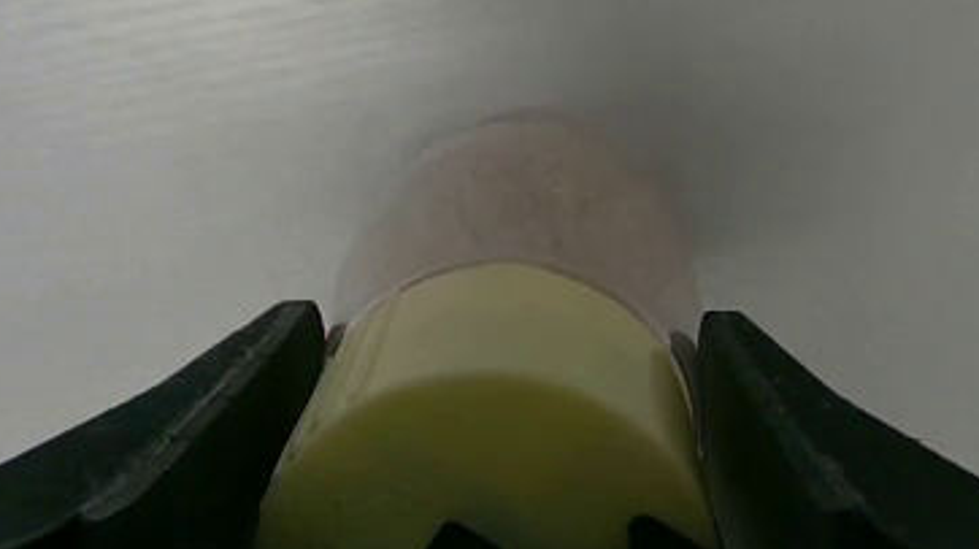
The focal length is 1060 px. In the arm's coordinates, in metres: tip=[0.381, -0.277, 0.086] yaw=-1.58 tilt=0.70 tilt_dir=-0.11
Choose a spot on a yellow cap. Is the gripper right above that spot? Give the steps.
Yellow cap: at (493, 428)
Going straight down, the gripper lands at: (512, 330)
Error right in the picture ≈ -0.004 m
Error up in the picture ≈ 0.004 m
Picture right, in the arm's axes = (cos(yaw), sin(yaw)) = (cos(-1.58), sin(-1.58)) = (-0.009, -1.000)
Picture up, in the arm's axes = (-sin(yaw), cos(yaw)) = (1.000, -0.009)
Move = error right × picture right + error up × picture up = -0.004 × (-0.009, -1.000) + 0.004 × (1.000, -0.009) = (0.004, 0.004) m
Target = tip + move = (0.381, -0.277) + (0.004, 0.004) = (0.385, -0.273) m
Length of the move = √(0.004² + 0.004²) = 0.006 m
Lined up (within 0.02 m)? 0.006 < 0.02, so yes
